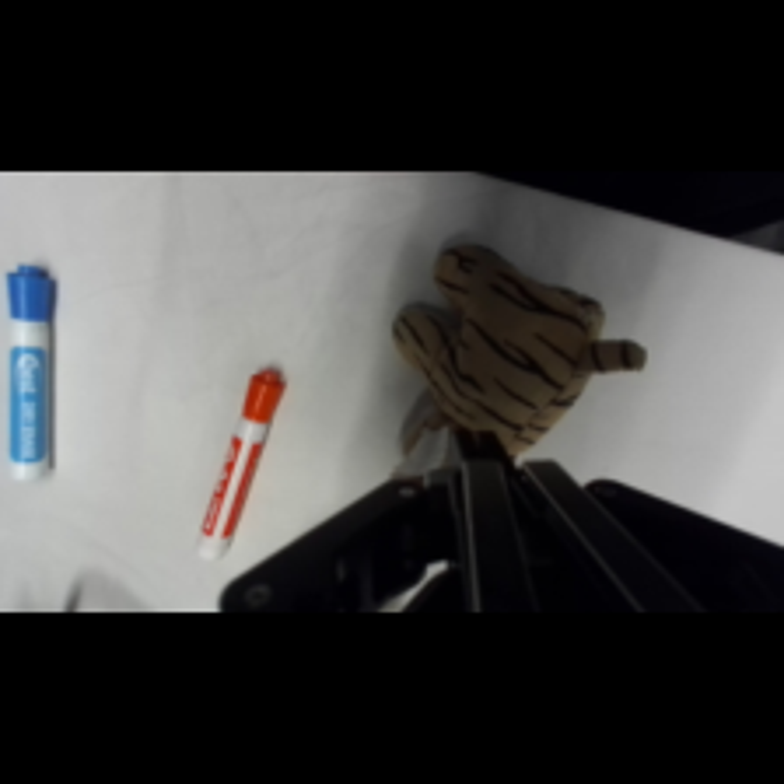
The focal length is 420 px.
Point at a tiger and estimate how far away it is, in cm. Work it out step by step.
Location: (502, 351)
Edge pixels: (407, 312), (579, 398)
Size in the image = √((579 − 407)² + (398 − 312)²) = 192 px
Actual size ≈ 9.6 cm
Distance from the camera = focal length × actual size / size in the image = 420 × 9.6 / 192 = 21.0 cm
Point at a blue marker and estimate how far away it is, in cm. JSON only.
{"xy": [29, 369], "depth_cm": 23.6}
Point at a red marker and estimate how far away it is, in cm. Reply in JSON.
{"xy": [239, 460], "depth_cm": 24.1}
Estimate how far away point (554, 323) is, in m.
0.187
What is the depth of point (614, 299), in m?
0.233
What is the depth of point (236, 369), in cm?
24.6
